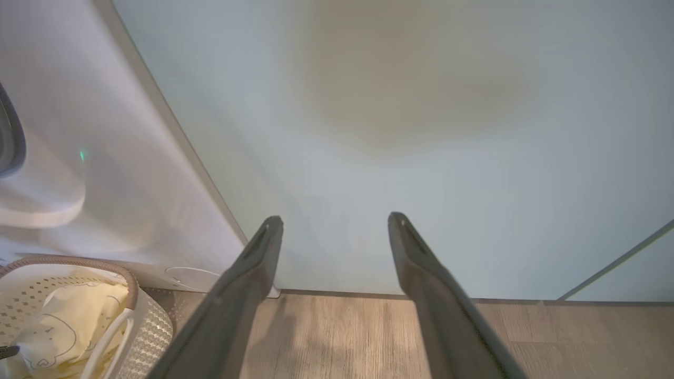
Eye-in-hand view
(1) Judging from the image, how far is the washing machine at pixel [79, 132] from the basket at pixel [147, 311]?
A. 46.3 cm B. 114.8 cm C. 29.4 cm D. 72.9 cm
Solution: C.
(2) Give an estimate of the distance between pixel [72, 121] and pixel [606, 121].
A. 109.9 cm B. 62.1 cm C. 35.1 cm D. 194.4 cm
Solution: C.
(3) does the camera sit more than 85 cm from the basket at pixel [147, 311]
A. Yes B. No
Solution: B.
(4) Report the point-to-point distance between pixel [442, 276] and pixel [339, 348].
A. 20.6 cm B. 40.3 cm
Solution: B.
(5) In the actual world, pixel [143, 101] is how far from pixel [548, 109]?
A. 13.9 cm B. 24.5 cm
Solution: B.
